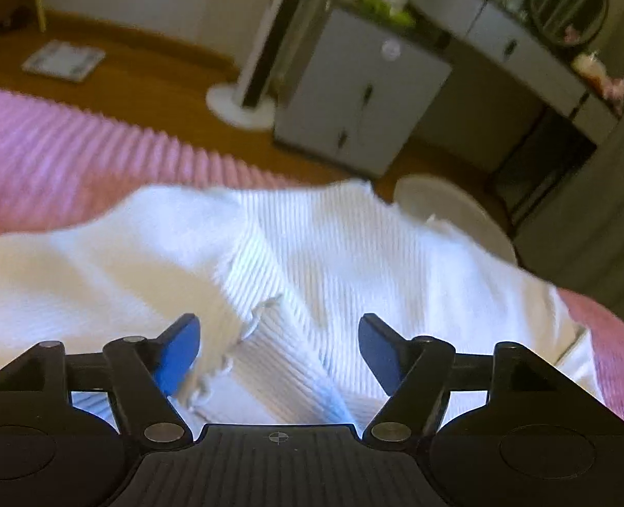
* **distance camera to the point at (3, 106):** 206 millimetres
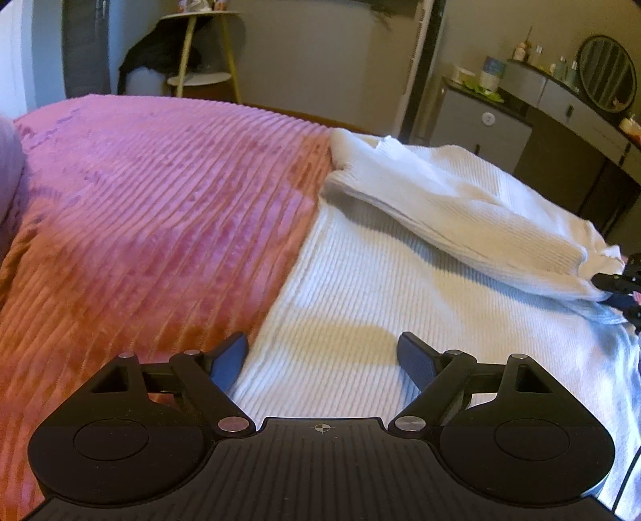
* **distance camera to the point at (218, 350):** 117 millimetres
